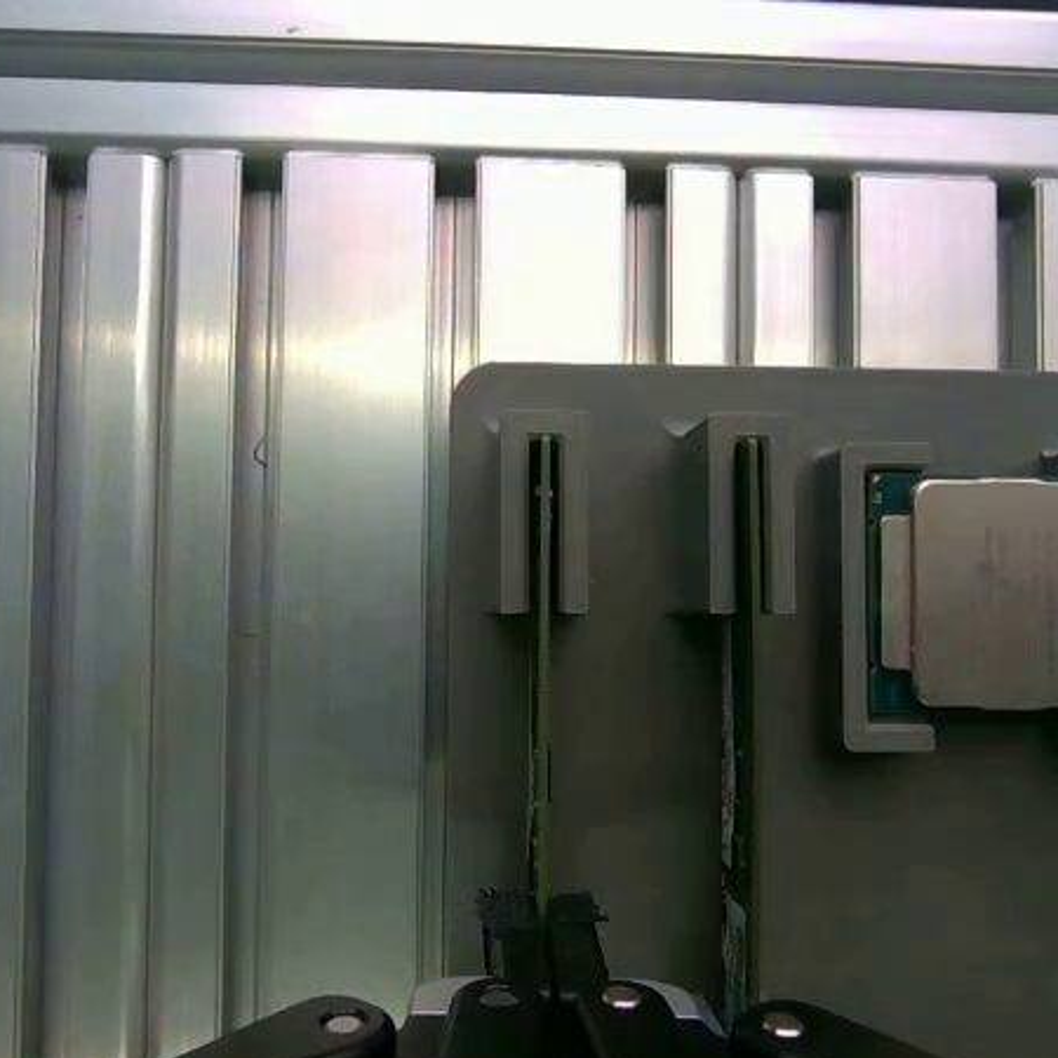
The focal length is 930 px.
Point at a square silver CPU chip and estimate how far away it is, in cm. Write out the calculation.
Location: (1009, 563)
Endpoints: (1010, 480), (1010, 708)
Size in the image = 708 − 480 = 228 px
Actual size ≈ 4.2 cm
Depth = focal length × actual size / size in the image = 930 × 4.2 / 228 = 17.1 cm
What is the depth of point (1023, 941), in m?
0.18
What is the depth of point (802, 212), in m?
0.19
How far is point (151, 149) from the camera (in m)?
0.19
